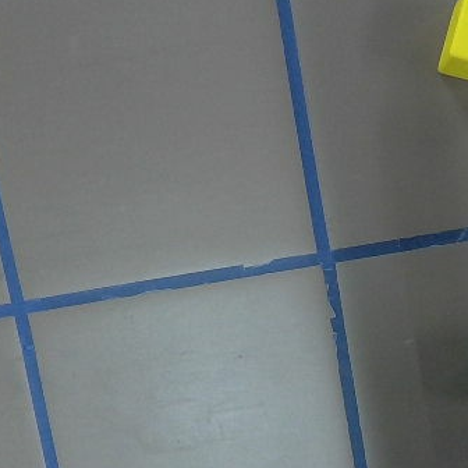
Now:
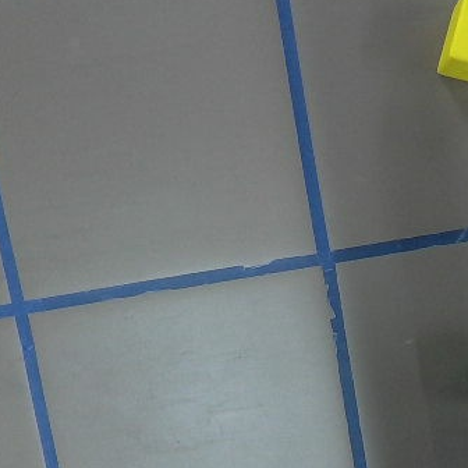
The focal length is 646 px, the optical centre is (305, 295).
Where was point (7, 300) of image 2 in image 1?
[7, 299]
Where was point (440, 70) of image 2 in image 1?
[440, 69]
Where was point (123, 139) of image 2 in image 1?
[122, 139]
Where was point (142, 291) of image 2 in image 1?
[142, 291]
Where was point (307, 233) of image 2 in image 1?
[307, 232]
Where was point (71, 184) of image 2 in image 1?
[71, 183]
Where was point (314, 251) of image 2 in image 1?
[314, 250]
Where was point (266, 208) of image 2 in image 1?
[266, 207]
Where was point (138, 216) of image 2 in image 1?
[138, 216]
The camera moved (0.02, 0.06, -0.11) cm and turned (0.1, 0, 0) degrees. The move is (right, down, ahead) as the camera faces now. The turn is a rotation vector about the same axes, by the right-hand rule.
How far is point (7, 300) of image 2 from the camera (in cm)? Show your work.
In image 1: (7, 299)
Lens distortion: small
With the camera's turn undone = (7, 299) rotated by (-0.1, 0, 0) degrees = (7, 300)
Shift in x = 7 - 7 = 0 px, too small to triangulate
Estimated depth: about 49.5 cm
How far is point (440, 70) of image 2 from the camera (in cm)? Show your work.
In image 1: (440, 69)
Lens distortion: small
With the camera's turn undone = (440, 69) rotated by (-0.1, 0, 0) degrees = (440, 70)
Shift in x = 440 - 440 = 0 px, too small to triangulate
Estimated depth: about 46.2 cm
